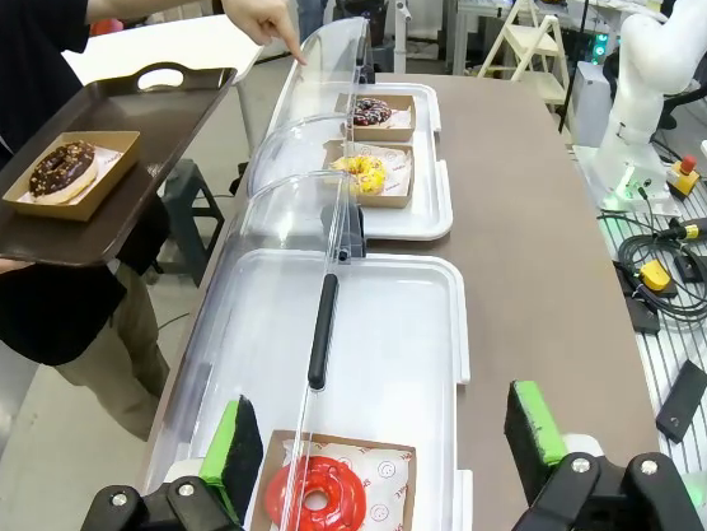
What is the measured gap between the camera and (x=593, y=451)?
0.330 feet

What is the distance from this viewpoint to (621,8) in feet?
5.688

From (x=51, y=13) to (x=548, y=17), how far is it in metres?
1.686

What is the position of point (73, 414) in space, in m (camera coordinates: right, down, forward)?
(-0.982, 0.526, 1.355)

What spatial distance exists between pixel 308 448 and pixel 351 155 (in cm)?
49.7

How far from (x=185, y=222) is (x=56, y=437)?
90.6 centimetres

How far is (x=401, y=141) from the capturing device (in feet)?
2.652

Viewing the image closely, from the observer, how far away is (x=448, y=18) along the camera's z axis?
8.080 feet

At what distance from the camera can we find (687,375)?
62.2cm

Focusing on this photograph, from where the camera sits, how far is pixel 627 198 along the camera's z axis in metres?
0.897

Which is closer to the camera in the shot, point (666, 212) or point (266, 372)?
point (266, 372)

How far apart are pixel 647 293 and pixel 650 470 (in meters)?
0.795

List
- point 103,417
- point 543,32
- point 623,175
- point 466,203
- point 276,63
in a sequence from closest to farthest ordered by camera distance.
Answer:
point 466,203, point 623,175, point 103,417, point 543,32, point 276,63

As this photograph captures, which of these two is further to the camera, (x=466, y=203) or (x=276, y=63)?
(x=276, y=63)

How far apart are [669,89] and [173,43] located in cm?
135.6

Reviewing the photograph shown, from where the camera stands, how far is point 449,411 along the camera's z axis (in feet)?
1.529

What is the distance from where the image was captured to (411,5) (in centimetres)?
283.1

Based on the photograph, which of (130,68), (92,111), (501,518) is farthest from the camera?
(130,68)

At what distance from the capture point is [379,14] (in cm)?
229.9

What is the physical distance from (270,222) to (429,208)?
0.309 m

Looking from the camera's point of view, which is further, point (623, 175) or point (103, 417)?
point (103, 417)

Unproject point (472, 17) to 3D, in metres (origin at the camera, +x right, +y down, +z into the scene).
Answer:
(0.753, -1.548, 2.539)

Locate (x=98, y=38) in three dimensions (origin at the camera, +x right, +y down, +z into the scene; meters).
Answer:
(-0.977, -0.876, 1.438)
